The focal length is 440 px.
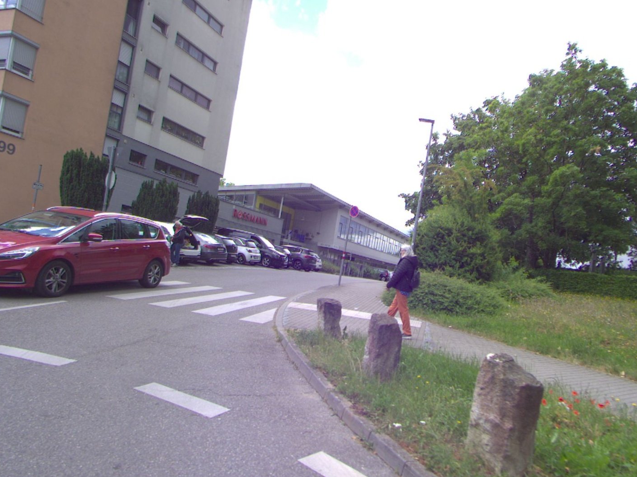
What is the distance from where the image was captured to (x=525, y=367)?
682 cm

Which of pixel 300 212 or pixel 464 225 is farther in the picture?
pixel 300 212

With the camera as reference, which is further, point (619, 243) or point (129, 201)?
point (129, 201)

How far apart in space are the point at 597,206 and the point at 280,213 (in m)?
29.2

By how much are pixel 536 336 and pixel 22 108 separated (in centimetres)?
2436

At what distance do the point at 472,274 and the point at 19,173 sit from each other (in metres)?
21.5

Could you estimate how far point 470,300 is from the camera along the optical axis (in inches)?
480

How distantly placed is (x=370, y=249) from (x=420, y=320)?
53.3 metres

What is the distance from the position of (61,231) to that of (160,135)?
69.1 ft

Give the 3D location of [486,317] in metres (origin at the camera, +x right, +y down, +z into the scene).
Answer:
(4.36, 1.97, 11.22)

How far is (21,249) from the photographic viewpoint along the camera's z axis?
7.90 m

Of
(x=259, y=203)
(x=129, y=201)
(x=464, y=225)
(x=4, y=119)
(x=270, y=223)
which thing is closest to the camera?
(x=464, y=225)

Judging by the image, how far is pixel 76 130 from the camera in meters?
24.8

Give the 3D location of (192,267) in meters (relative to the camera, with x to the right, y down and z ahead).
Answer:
(-5.25, 1.18, 18.95)

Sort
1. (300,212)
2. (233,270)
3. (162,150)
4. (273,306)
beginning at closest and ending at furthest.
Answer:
(273,306) < (233,270) < (162,150) < (300,212)

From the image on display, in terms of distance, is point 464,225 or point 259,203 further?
point 259,203

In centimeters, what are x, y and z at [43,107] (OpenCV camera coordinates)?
(-1357, -620, 2313)

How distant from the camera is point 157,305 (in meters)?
8.81

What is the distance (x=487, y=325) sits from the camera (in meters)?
10.1

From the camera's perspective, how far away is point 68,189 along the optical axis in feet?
63.4

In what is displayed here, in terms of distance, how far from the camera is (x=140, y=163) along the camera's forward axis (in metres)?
29.3

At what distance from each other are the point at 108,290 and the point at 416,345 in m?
6.79

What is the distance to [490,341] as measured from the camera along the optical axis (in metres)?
8.99
